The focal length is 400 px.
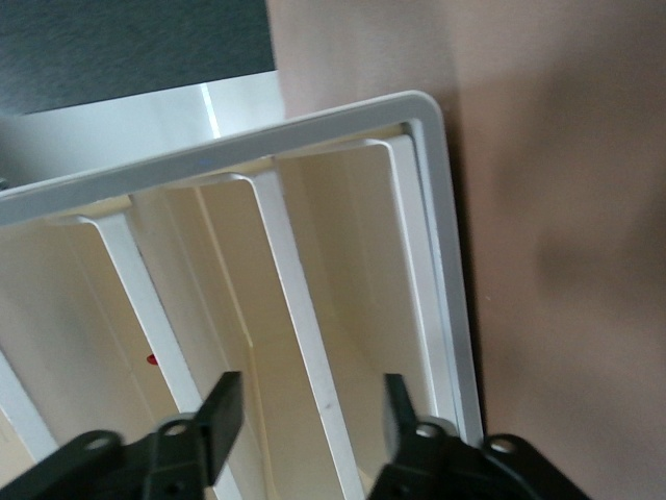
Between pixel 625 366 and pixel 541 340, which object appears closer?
pixel 625 366

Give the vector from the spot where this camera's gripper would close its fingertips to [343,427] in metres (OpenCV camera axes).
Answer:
(0.015, 0.035, 0.063)

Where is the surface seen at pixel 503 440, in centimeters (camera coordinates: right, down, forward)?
(4.5, 5.0, 10.8)

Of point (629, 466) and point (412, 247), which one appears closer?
point (629, 466)

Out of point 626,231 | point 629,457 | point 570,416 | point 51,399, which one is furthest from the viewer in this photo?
point 51,399

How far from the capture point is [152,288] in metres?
0.178

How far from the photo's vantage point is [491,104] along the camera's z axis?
0.164 m

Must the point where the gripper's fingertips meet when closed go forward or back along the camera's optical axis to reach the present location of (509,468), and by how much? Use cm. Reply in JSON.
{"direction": "back", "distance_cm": 6.6}

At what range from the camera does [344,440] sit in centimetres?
22.9

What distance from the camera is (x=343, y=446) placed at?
0.231m

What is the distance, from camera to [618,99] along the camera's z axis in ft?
0.370

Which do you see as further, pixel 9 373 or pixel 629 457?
pixel 9 373

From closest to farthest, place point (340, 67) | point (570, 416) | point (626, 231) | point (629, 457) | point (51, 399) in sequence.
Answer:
point (626, 231) → point (629, 457) → point (570, 416) → point (51, 399) → point (340, 67)

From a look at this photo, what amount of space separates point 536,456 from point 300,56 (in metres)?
0.431

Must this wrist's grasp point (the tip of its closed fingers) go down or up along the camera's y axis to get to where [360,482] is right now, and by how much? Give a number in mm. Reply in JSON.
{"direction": "down", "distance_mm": 76}

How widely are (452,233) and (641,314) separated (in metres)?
0.093

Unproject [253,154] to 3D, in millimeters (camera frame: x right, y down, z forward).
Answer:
(-35, -42, 169)

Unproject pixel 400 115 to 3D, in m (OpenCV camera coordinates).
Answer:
(0.029, -0.063, 0.182)

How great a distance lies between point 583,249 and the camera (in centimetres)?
13.9

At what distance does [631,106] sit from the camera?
0.361 feet

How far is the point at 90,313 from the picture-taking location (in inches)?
9.46

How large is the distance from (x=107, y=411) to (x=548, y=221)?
25.3cm

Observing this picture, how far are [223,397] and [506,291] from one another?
0.134 m

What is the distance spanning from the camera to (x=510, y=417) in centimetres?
21.6

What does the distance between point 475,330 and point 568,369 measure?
69 millimetres

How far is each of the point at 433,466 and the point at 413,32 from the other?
0.648 feet

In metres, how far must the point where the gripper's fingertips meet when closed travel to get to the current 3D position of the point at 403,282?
0.096
